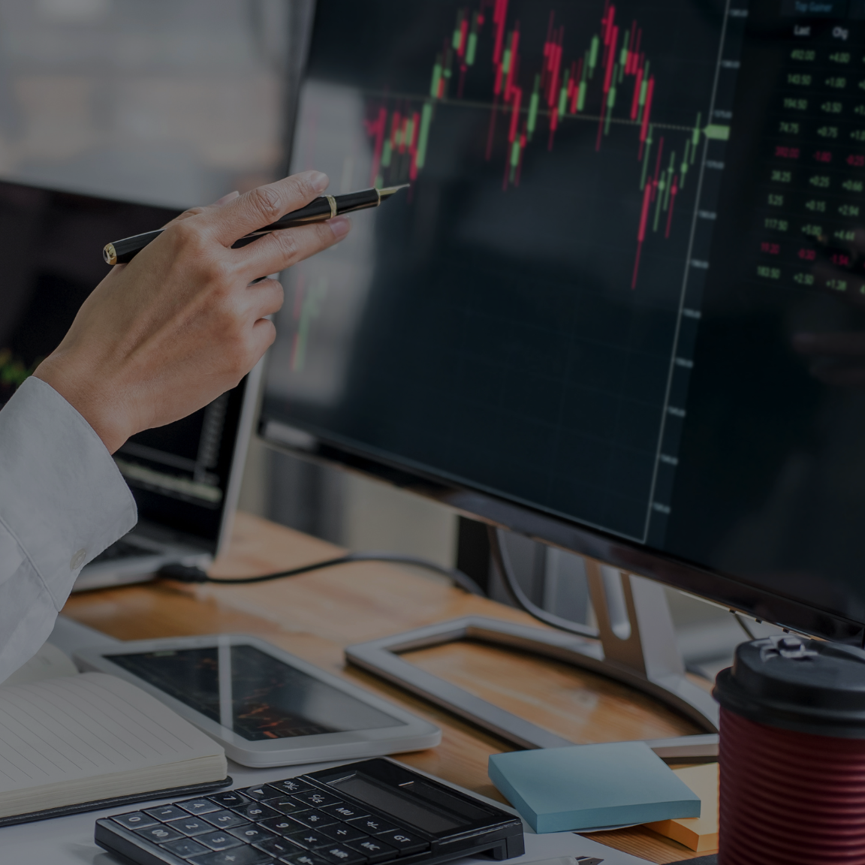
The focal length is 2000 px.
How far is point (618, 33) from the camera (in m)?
0.937
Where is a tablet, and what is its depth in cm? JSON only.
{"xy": [263, 699], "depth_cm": 94.6}
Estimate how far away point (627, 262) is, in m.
0.932
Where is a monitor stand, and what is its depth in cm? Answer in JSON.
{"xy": [605, 655], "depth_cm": 102.9}
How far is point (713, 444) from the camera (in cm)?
89.2
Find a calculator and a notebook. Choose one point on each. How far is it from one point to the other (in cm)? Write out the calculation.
Calculator: pixel (320, 824), depth ≈ 80.6 cm
Notebook: pixel (38, 759), depth ≈ 85.0 cm
Difference across the image ≈ 11.8 cm
Depth difference = 85.0 − 80.6 = 4.4 cm
Straight-line distance = √(difference across the image² + depth difference²) = √(11.8² + 4.4²) = 12.6 cm
